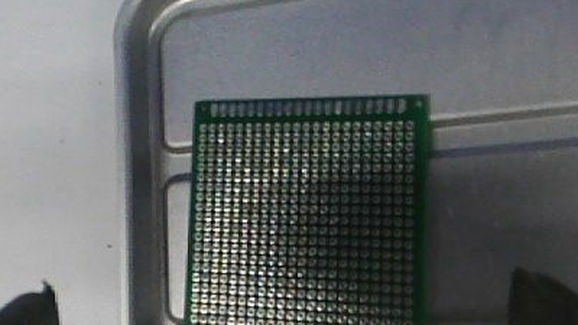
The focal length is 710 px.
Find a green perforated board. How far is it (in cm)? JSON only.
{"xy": [308, 270], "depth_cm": 17.3}
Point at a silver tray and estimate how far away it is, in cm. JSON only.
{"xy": [137, 246], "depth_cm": 18.7}
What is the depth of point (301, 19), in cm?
18.5
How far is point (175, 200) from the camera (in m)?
0.19
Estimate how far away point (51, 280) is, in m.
0.20
